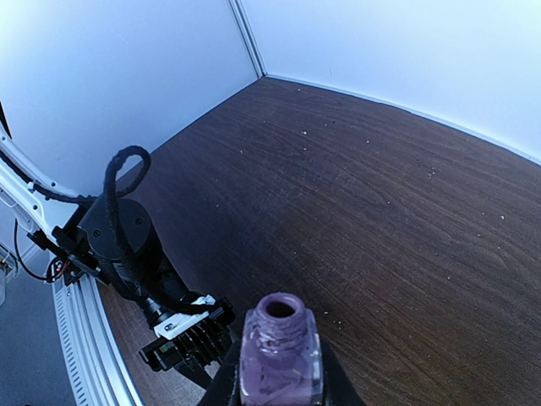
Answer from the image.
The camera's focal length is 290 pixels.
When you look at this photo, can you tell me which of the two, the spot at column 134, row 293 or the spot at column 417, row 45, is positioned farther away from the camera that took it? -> The spot at column 417, row 45.
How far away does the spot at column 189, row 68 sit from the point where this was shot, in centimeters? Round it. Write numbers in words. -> Seventy-seven centimetres.
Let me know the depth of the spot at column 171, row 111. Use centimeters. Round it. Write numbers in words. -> Eighty centimetres.
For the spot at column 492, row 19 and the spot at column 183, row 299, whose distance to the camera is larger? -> The spot at column 492, row 19.
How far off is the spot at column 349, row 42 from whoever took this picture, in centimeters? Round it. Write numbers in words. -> Fifty-seven centimetres.
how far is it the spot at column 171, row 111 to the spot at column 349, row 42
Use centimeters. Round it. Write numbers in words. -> Fifty-four centimetres.
